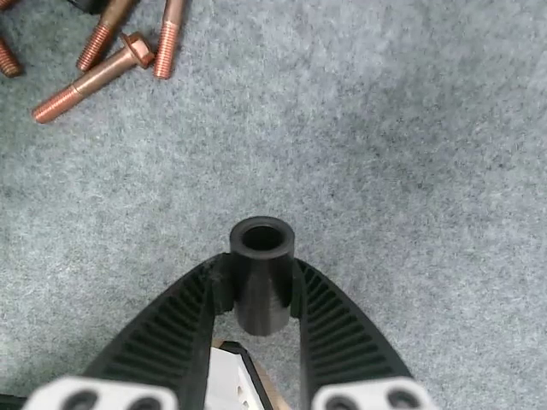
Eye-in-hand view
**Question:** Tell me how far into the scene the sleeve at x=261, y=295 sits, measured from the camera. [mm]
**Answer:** 119 mm

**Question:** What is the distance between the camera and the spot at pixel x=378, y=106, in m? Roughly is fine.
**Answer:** 0.24 m

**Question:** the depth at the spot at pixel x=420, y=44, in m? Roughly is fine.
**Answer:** 0.23 m

